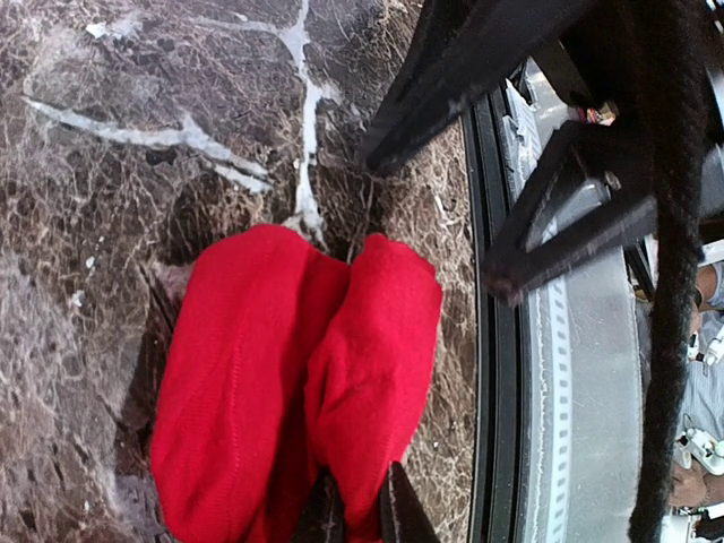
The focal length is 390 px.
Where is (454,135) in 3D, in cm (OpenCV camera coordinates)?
(5.5, -7.6, 19.9)

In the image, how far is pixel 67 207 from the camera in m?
0.070

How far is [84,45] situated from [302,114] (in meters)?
0.075

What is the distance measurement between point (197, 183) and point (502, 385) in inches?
6.20

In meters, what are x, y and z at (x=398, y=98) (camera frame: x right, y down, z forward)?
(0.010, -0.039, 0.081)

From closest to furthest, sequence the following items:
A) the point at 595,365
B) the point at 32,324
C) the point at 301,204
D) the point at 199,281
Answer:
the point at 32,324 → the point at 199,281 → the point at 301,204 → the point at 595,365

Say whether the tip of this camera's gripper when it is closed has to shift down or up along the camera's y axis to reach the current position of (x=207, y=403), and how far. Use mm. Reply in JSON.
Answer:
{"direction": "up", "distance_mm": 24}

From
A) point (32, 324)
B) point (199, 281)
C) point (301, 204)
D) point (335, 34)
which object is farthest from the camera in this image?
point (335, 34)

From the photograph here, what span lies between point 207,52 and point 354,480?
12.5 centimetres

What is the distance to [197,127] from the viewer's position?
0.097 meters

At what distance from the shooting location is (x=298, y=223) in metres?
0.114

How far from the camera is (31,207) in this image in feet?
0.209

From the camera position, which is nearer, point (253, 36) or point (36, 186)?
point (36, 186)

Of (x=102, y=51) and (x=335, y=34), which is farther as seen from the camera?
(x=335, y=34)

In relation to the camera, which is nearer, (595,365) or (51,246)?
(51,246)

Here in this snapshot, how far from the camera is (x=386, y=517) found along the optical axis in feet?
0.212

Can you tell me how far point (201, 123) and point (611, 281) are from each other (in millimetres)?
470

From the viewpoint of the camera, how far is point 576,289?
27.9cm

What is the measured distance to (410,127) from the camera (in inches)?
2.90

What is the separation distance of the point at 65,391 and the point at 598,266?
17.38 inches

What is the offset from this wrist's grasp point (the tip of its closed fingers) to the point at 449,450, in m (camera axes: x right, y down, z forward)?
(0.035, 0.017, 0.047)

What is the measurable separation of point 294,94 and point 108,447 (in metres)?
0.120

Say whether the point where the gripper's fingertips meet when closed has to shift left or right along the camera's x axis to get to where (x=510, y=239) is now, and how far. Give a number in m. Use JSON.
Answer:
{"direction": "right", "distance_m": 0.043}

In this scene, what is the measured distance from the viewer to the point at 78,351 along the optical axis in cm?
6.6

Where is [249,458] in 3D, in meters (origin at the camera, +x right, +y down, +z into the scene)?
(-0.022, 0.040, 0.075)

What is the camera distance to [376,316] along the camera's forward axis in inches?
3.61

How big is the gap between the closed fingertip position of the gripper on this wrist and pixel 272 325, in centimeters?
4.5
